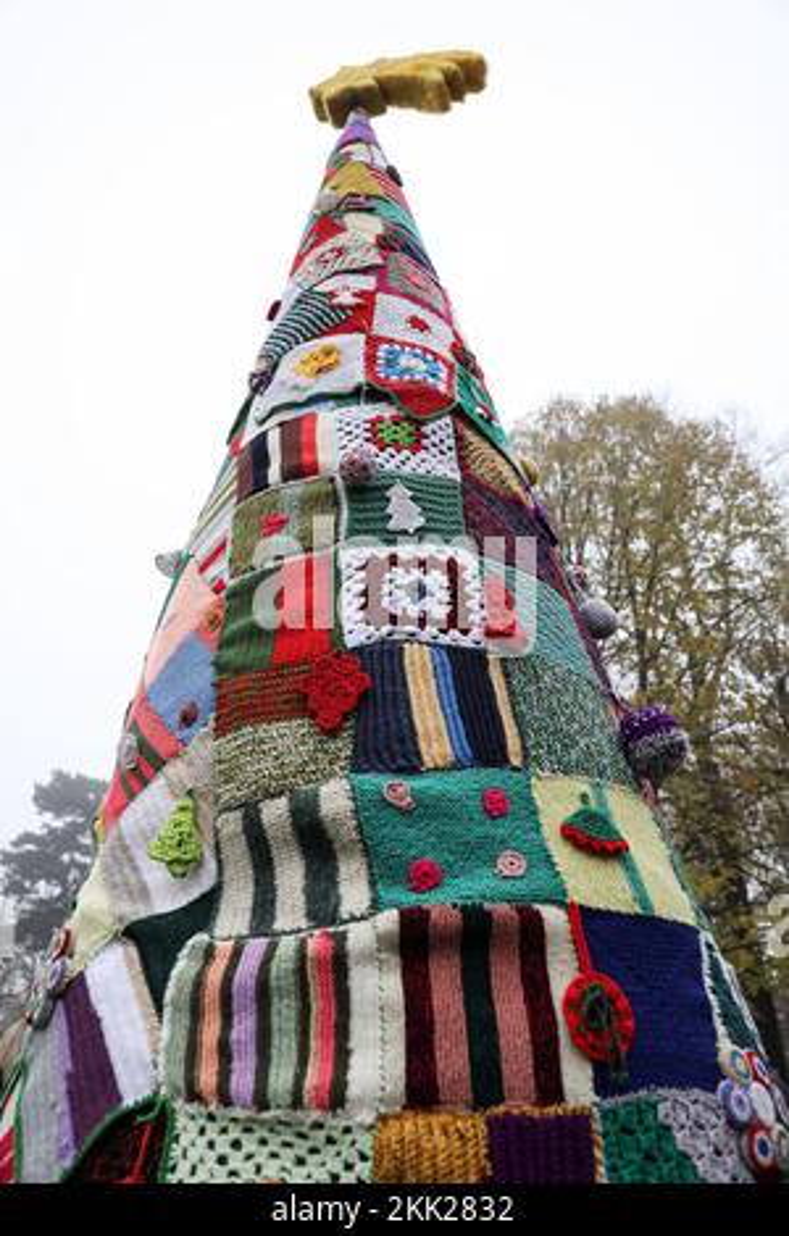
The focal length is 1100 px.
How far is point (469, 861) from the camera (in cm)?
123.4
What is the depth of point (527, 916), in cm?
117.1
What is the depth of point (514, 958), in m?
1.156
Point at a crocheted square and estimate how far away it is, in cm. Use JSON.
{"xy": [287, 1021], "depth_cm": 113.8}
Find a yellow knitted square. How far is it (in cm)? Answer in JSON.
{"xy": [603, 869], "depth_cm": 127.2}
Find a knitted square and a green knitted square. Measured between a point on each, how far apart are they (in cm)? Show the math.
Knitted square: at (88, 1061), depth ≈ 123.8 cm
Green knitted square: at (456, 837), depth ≈ 125.0 cm
Offset across the image ≈ 48.4 cm
Depth offset = 125.0 - 123.8 = 1.2 cm
Straight-line distance = √(offset across the image² + depth offset²) = √(48.4² + 1.2²) = 48.4 cm
